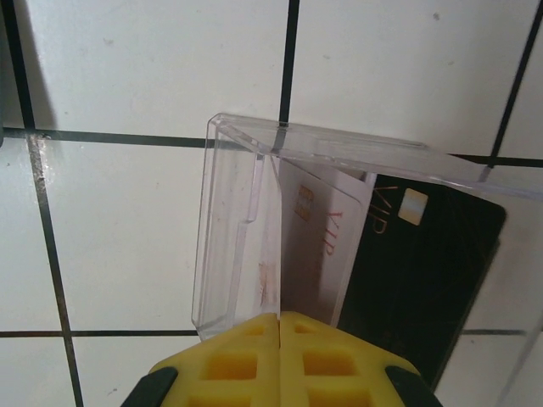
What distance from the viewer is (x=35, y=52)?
4.77 inches

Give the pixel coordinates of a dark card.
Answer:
(424,281)

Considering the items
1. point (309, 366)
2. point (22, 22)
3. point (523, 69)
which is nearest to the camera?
point (309, 366)

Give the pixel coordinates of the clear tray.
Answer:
(222, 238)

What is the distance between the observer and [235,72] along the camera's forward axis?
0.131 meters

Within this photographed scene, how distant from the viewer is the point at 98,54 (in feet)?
0.405

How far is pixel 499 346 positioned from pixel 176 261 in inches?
7.73

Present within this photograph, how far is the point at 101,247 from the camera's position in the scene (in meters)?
0.152

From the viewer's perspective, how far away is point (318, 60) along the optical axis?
0.132 meters

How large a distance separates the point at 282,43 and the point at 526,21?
0.326ft

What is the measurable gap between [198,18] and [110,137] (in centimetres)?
5.8

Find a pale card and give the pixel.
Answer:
(318, 238)

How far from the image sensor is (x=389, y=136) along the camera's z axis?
14.6 cm

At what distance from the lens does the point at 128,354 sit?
17.5cm

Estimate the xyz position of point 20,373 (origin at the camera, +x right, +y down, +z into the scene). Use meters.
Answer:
(-0.130, 0.087, 0.173)

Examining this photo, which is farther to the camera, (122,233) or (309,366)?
(122,233)

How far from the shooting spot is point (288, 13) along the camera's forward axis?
12.5 centimetres

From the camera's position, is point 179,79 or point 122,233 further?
point 122,233

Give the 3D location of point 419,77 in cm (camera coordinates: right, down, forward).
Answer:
(6.2, -5.4, 13.8)

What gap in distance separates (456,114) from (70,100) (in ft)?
0.524
